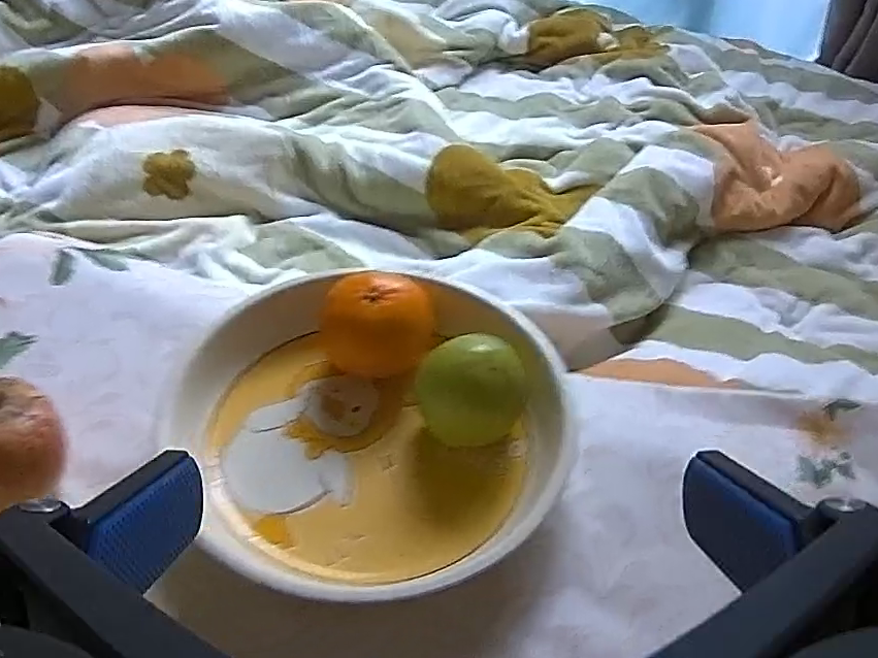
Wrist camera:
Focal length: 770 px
When the green fruit at pixel (x=468, y=385) is moved to the bowl at pixel (x=285, y=310), does it go right or left in the photo?
(A) right
(B) left
=> B
Is the orange at pixel (x=377, y=325) too wide for fingers limited to a 4 centimeters opening?
(A) Yes
(B) No
=> A
Relative to the orange at pixel (x=377, y=325), how far left/right, up/down and forward/back is the bowl at pixel (x=285, y=310), using the camera's directions?
(A) 5.3 centimeters right; 0.5 centimeters up; 3.8 centimeters forward
(B) 5.3 centimeters left; 0.5 centimeters up; 3.8 centimeters forward
=> B
Does the green fruit at pixel (x=468, y=385) measure more than 12 centimeters in width?
(A) Yes
(B) No
=> B
